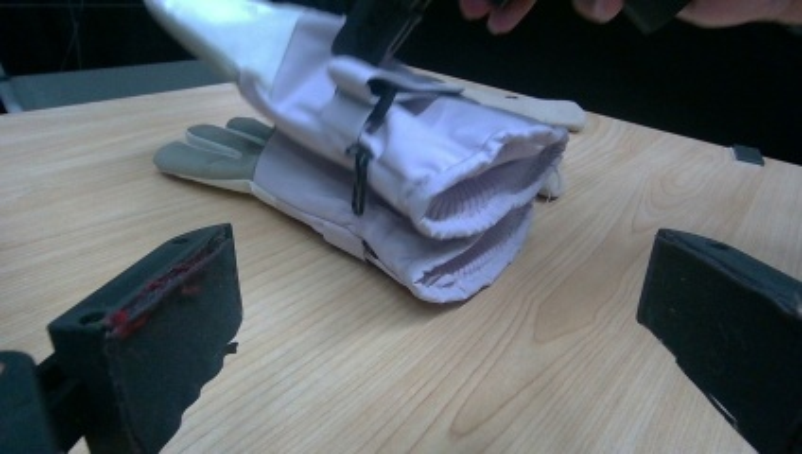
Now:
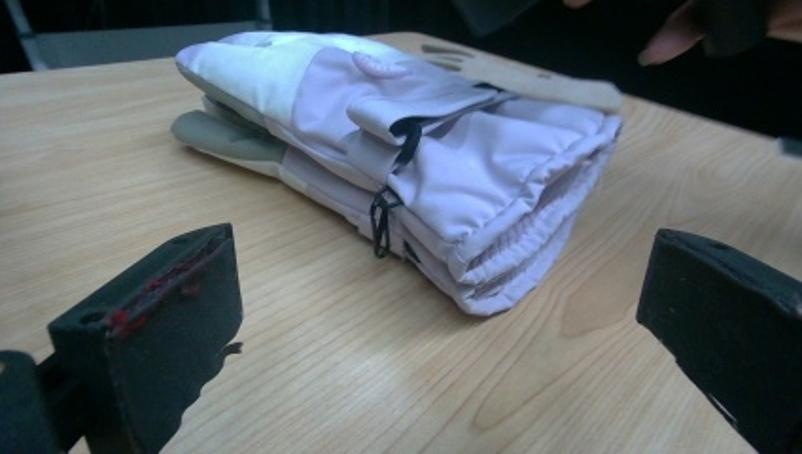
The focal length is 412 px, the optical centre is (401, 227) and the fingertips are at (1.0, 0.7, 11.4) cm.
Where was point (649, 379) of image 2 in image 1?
[618, 377]
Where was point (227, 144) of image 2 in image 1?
[204, 166]
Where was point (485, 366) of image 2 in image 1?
[461, 375]
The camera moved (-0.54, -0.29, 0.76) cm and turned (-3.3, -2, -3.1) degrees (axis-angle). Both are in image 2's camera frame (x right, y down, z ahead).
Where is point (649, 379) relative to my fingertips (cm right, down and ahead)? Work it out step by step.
Match in image 1: (618, 377)
Lens distortion: small
Without the rotation = (618, 377) rotated by (3.3, 2, 3.1) degrees = (624, 365)
Shift in x = 624 − 649 = -25 px
Pixels from centre = 624 − 401 = 223 px
Depth = (focal length × move right − pixels from centre × move ahead) ÷ shift = (412 × (-0.54) − 223 × 0.76) ÷ (-25) = (-222.48 − 169.48) ÷ (-25) = -391.96 ÷ (-25) = 15.7 cm
Right of the camera = (x − centre x) × depth ÷ focal length = (649 − 401) × 15.7 ÷ 412 = 9.5 cm
Down from the camera = (y − centre y) × depth ÷ focal length = (379 − 227) × 15.7 ÷ 412 = 5.8 cm
Offset = (right, down, depth) − fingertips = (9.5, 5.8, 15.7) − (1.0, 0.7, 11.4) = (8.5, 5.1, 4.3) cm
Between the fingers? no
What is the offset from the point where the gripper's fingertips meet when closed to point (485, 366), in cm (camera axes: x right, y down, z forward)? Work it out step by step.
Match in image 1: (461, 375)
Lens distortion: small
Without the rotation = (461, 375) rotated by (3.3, 2, 3.1) degrees = (467, 353)
Shift in x = 467 − 485 = -18 px
Pixels from centre = 467 − 401 = 66 px
Depth = (focal length × move right − pixels from centre × move ahead) ÷ shift = (412 × (-0.54) − 66 × 0.76) ÷ (-18) = (-222.48 − 50.16) ÷ (-18) = -272.64 ÷ (-18) = 15.1 cm
Right of the camera = (x − centre x) × depth ÷ focal length = (485 − 401) × 15.1 ÷ 412 = 3.1 cm
Down from the camera = (y − centre y) × depth ÷ focal length = (366 − 227) × 15.1 ÷ 412 = 5.1 cm
Offset = (right, down, depth) − fingertips = (3.1, 5.1, 15.1) − (1.0, 0.7, 11.4) = (2.1, 4.4, 3.7) cm
Between the fingers? no
